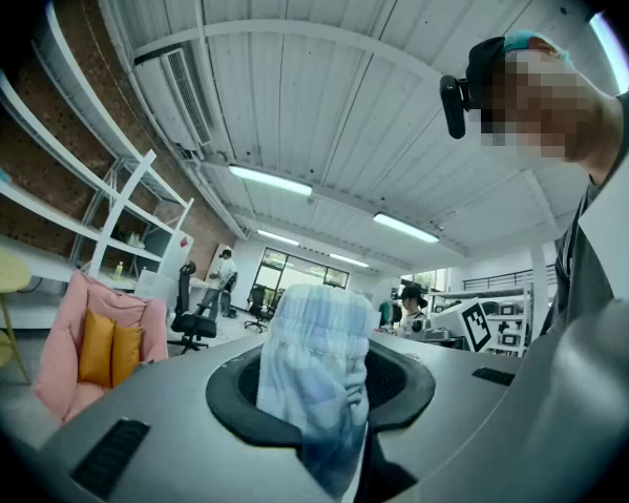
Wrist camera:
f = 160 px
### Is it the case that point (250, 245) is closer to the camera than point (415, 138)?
no

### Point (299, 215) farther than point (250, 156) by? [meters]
1.49 meters

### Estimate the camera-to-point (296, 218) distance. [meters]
3.88 meters

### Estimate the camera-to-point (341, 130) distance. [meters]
1.46 meters

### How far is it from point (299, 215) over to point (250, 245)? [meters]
2.76 meters

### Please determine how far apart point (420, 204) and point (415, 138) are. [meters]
1.15 meters

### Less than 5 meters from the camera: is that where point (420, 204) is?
yes

